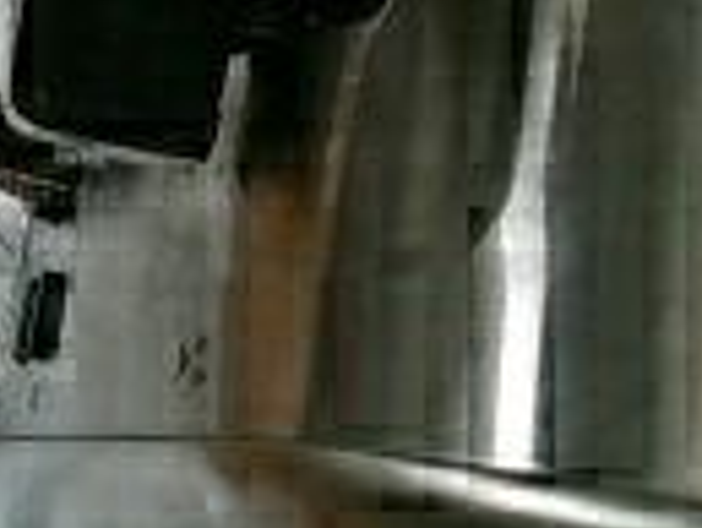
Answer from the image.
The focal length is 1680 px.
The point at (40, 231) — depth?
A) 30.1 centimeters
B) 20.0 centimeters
A
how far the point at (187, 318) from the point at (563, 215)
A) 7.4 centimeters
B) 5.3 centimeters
B
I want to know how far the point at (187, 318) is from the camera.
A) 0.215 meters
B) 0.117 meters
A
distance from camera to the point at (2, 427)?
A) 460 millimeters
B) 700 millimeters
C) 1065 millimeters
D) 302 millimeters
D
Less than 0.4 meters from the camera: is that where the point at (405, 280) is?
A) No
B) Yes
B
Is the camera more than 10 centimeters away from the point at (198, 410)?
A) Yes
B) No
A
